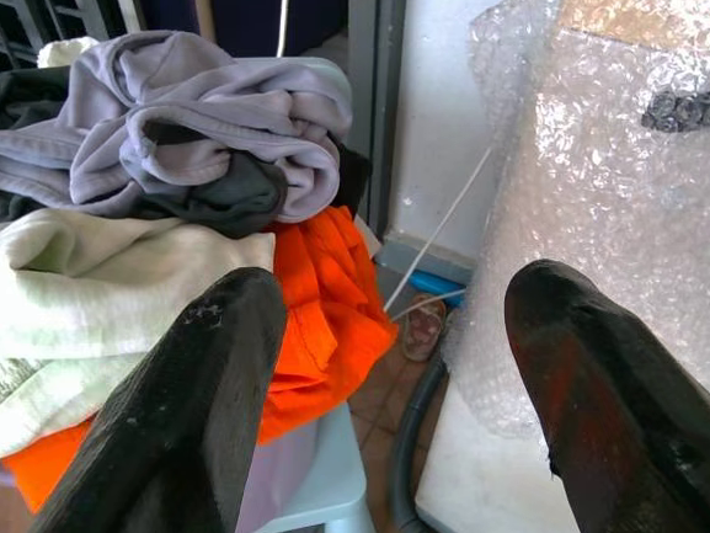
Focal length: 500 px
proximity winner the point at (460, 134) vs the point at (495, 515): the point at (495, 515)
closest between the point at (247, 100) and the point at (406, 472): the point at (247, 100)
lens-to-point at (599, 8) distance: 234 mm
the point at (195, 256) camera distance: 268 mm
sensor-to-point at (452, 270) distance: 1091 mm
